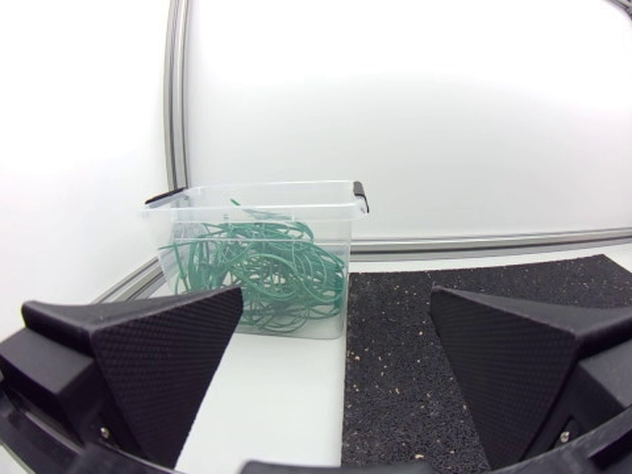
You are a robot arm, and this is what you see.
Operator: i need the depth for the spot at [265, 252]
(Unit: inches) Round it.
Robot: 13 in.
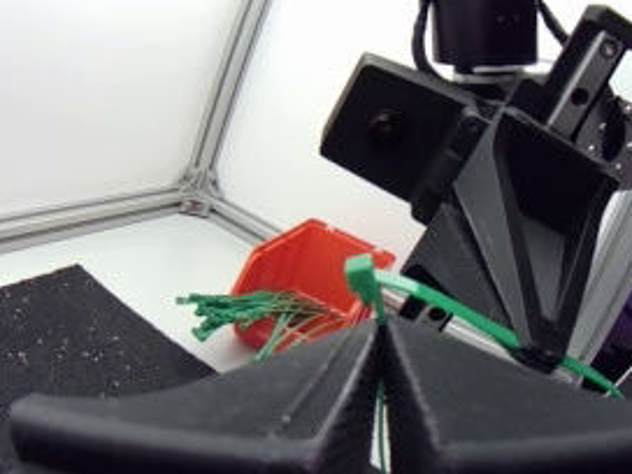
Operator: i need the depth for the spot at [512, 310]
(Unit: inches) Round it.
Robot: 5 in.
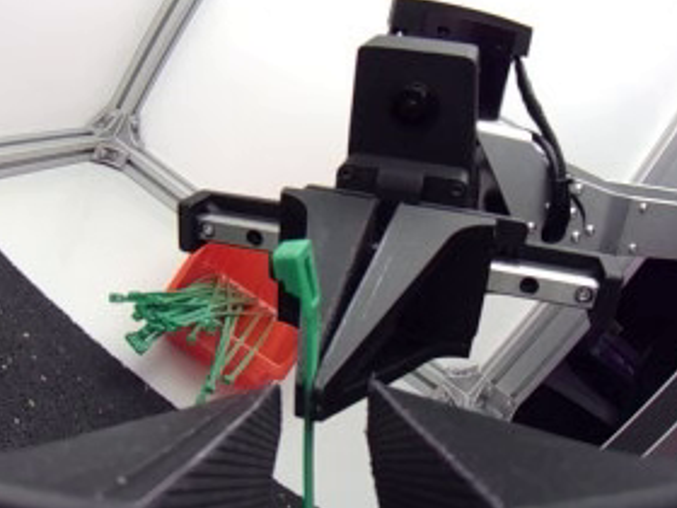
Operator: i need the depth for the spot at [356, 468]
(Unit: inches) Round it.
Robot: 22 in.
